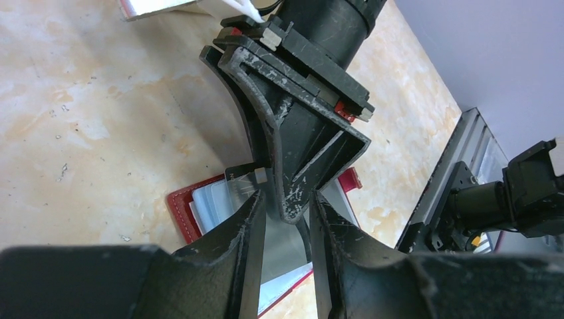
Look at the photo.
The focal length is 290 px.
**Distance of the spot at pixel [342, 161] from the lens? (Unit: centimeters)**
18.8 centimetres

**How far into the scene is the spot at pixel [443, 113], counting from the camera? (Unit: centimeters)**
50.6 centimetres

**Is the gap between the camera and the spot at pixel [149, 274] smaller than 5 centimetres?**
yes

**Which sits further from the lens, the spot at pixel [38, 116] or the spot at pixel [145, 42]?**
the spot at pixel [145, 42]

